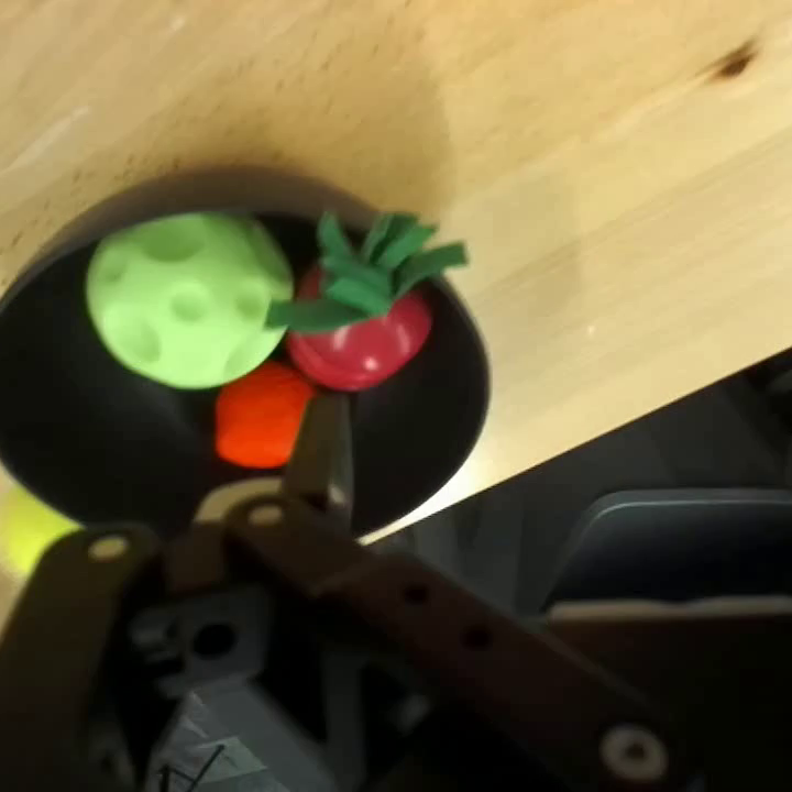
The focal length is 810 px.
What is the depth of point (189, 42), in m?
0.252
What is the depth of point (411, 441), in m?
0.338
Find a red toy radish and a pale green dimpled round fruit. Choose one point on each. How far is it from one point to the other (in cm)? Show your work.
Red toy radish: pixel (356, 317), depth ≈ 24.5 cm
Pale green dimpled round fruit: pixel (190, 273), depth ≈ 24.8 cm
Offset in the image plane ≈ 5.3 cm
Depth offset = 24.8 − 24.5 = 0.3 cm
Total distance = √(offset in the image plane² + depth offset²) = √(5.3² + 0.3²) = 5.3 cm
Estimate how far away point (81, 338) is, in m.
0.303
